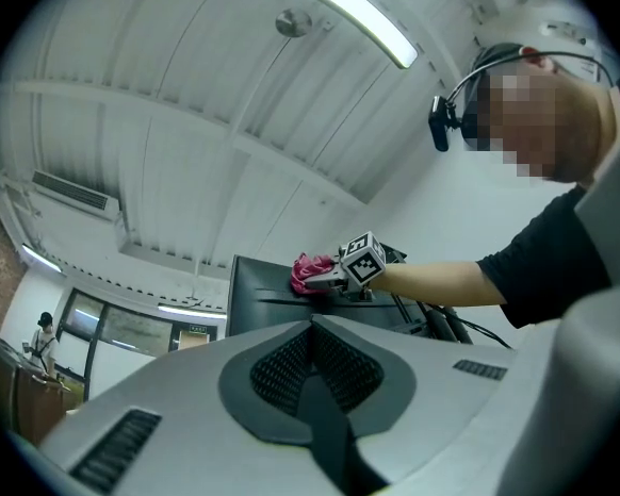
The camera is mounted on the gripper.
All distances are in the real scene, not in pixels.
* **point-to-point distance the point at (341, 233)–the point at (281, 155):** 114.2 centimeters
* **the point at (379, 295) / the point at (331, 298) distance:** 23.7 centimeters
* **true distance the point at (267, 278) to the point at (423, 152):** 174.9 centimeters
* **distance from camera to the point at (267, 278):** 34.9 centimeters
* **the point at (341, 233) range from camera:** 194.7 centimeters
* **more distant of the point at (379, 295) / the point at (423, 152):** the point at (423, 152)
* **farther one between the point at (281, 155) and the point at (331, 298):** the point at (281, 155)
